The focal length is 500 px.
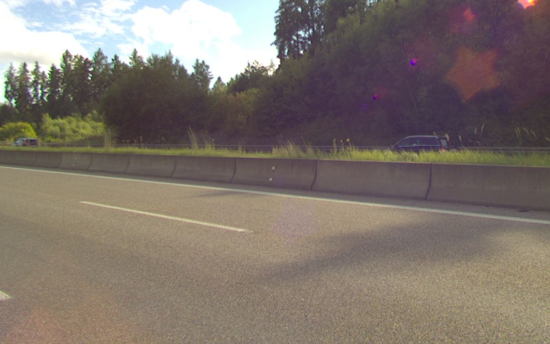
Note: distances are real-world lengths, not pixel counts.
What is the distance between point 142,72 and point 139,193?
53002 millimetres

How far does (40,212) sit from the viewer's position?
10.9 meters

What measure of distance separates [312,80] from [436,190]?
3855cm

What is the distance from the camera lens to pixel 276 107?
48.1m

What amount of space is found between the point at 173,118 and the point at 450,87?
1591 inches

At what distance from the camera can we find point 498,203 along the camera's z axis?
9581 mm

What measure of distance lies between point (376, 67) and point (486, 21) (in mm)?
8425

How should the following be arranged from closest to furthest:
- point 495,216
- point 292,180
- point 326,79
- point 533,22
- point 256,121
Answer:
point 495,216 < point 292,180 < point 533,22 < point 326,79 < point 256,121

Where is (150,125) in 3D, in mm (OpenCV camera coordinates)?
(-16560, -6138, 68959)

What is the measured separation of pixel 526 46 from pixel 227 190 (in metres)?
23.1

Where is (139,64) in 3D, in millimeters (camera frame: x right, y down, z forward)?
(-17186, -13433, 65023)

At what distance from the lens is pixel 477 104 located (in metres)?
32.9

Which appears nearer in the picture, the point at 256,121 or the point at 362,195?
the point at 362,195

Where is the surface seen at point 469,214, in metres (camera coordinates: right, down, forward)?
(3.54, 0.76, 8.85)

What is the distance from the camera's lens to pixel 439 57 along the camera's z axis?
102ft

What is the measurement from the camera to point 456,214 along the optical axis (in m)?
8.96

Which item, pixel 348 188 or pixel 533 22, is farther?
pixel 533 22

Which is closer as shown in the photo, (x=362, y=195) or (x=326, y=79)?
(x=362, y=195)

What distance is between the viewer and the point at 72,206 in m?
11.7

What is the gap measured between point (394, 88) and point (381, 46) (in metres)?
3.49

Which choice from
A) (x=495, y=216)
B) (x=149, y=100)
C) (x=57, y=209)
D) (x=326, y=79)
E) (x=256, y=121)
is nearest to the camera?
(x=495, y=216)

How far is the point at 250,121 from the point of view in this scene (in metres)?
51.1

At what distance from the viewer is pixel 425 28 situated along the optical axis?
3428 centimetres
